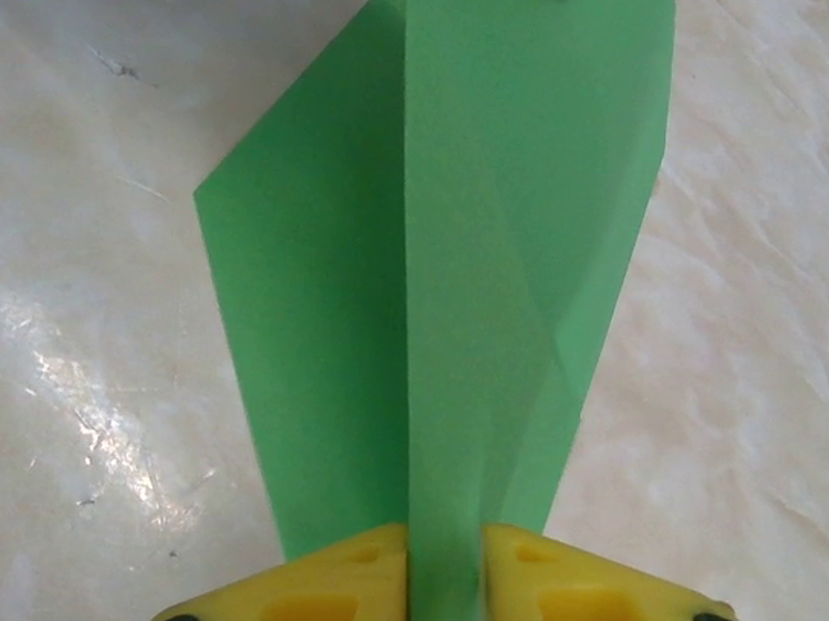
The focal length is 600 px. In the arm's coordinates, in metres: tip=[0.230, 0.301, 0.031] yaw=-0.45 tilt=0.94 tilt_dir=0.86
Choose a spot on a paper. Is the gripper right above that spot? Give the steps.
Paper: pixel (529, 77)
Going straight down, the gripper lands at: (407, 564)
Offset right in the picture ≈ 0.012 m
Offset up in the picture ≈ 0.092 m
Picture right, in the arm's axes = (cos(yaw), sin(yaw)) = (cos(-0.45), sin(-0.45)) = (0.900, -0.435)
Picture up, in the arm's axes = (-sin(yaw), cos(yaw)) = (0.435, 0.900)
Move = offset right · picture right + offset up · picture up = 0.012 · (0.900, -0.435) + 0.092 · (0.435, 0.900) = (0.051, 0.078) m
New position = tip + move = (0.230, 0.301) + (0.051, 0.078) = (0.281, 0.379) m
Distance to move = √(0.051² + 0.078²) = 0.093 m
Lined up (within 0.02 m)? 0.093 ≥ 0.02, so no
